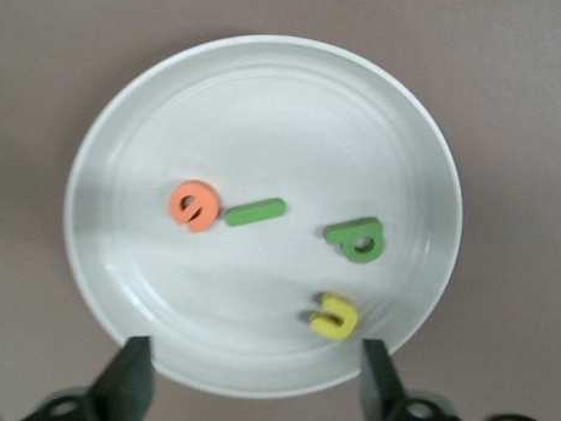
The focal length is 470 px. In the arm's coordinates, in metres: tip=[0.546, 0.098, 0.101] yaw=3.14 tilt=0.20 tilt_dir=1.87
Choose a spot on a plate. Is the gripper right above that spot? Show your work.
Plate: at (296, 121)
Spot straight below the gripper: (257, 238)
Error right in the image: about 0.023 m
Error up in the image: about 0.065 m
Image right, in the arm's axes = (cos(yaw), sin(yaw)) = (cos(3.14), sin(3.14)) = (-1.000, 0.002)
Image up, in the arm's axes = (-sin(yaw), cos(yaw)) = (-0.002, -1.000)
Move = error right * image right + error up * image up = 0.023 * (-1.000, 0.002) + 0.065 * (-0.002, -1.000) = (-0.023, -0.065) m
Goal = tip + move = (0.546, 0.098) + (-0.023, -0.065) = (0.523, 0.033) m
Distance to move = sqrt((-0.023)^2 + (-0.065)^2) = 0.069 m
Lined up (within 0.02 m)? 0.069 >= 0.02, so no
